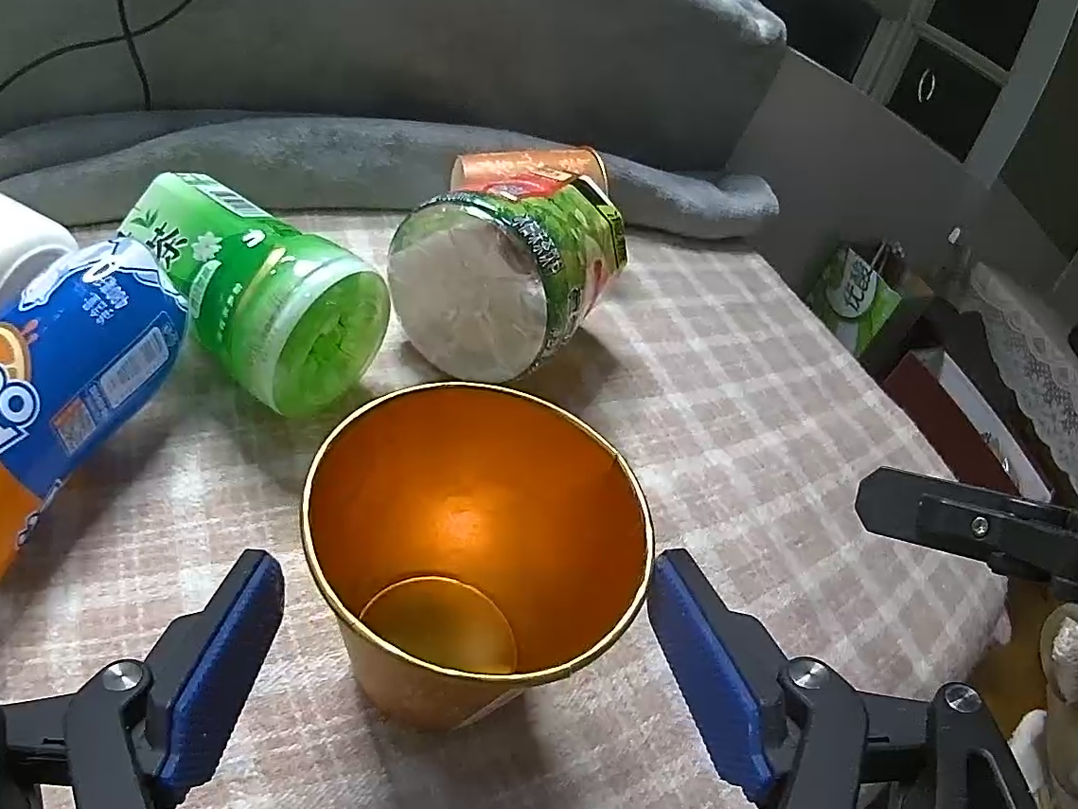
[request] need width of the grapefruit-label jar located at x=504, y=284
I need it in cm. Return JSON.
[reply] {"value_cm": 7.6}
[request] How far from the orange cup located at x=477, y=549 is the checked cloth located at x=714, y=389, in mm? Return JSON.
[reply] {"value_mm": 200}
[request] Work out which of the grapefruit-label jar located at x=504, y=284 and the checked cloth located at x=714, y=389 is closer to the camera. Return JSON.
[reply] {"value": "grapefruit-label jar"}
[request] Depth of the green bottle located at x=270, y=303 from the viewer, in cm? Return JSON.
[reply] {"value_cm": 18.2}
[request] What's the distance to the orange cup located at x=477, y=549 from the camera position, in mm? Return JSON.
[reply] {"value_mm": 170}
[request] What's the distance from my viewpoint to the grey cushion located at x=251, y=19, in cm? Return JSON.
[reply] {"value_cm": 26.4}
